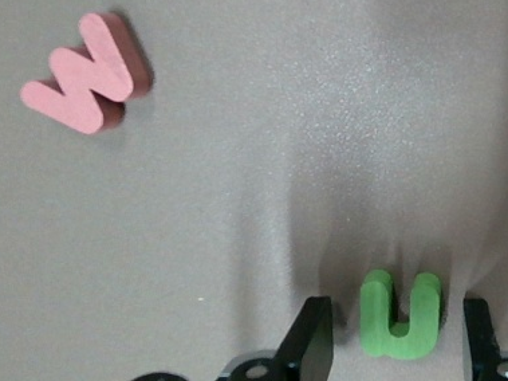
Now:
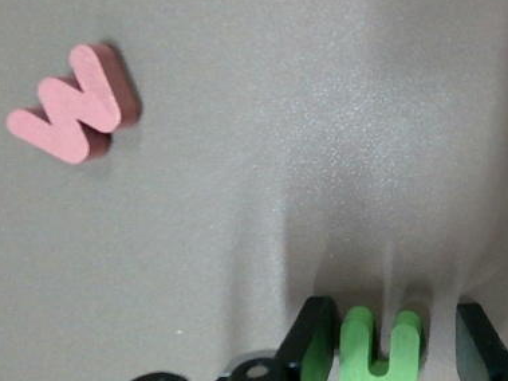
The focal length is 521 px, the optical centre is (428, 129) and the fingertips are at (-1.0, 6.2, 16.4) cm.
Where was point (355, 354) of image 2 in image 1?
[376, 316]
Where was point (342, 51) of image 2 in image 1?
[352, 12]
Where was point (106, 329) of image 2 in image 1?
[129, 297]
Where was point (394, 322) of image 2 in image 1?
[413, 283]
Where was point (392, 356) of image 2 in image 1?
[412, 316]
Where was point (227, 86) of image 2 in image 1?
[237, 51]
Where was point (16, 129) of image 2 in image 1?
[31, 101]
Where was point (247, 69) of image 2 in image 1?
[257, 33]
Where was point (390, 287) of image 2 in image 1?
[408, 249]
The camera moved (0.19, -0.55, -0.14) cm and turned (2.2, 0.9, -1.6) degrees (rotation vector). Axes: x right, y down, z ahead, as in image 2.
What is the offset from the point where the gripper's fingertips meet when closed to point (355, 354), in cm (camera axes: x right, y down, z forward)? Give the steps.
Match in image 1: (376, 316)
Lens distortion: small, but the parallax is too slight for a reliable depth
Depth by eye ≈ 14.8 cm
Right of the camera = (x - centre x) · depth / focal length = (355 - 428) · 14.8 / 521 = -2.1 cm
Down from the camera = (y - centre y) · depth / focal length = (354 - 129) · 14.8 / 521 = 6.4 cm
From the fingertips = (right, down, depth) - fingertips = (-2.1, 6.4, 14.8) - (-1.0, 6.2, 16.4) = (-1.1, 0.2, -1.6) cm
Between the fingers? yes
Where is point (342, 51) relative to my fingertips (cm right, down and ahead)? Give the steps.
Match in image 1: (352, 12)
Lens distortion: small
Corrected for the turn = (352, 12) rotated by (-2.2, -0.9, 1.6) degrees = (347, 30)
Disparity in y = 30 - 51 = -21 px
Pixels from centre = 30 - 129 = -99 px
Depth = (focal length · move down - pixels from centre · move ahead) / disparity = (521 · (-0.55) - (-99) · (-0.14)) / (-21) = (-286.55 - 13.86) / (-21) = -300.41 / (-21) = 14.3 cm
Right of the camera = (x - centre x) · depth / focal length = (342 - 428) · 14.3 / 521 = -2.4 cm
Down from the camera = (y - centre y) · depth / focal length = (51 - 129) · 14.3 / 521 = -2.1 cm
From the fingertips = (right, down, depth) - fingertips = (-2.4, -2.1, 14.3) - (-1.0, 6.2, 16.4) = (-1.4, -8.3, -2.1) cm
Between the fingers? no
